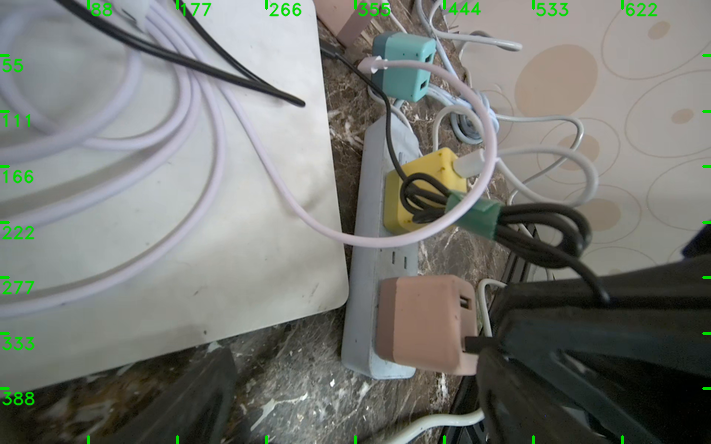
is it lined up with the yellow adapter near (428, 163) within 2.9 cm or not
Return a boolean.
False
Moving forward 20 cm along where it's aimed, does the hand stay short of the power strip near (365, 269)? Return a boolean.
False
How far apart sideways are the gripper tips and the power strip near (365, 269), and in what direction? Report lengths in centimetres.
Right: 0.9 cm.
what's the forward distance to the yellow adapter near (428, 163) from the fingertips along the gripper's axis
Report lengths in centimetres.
8.5 cm.
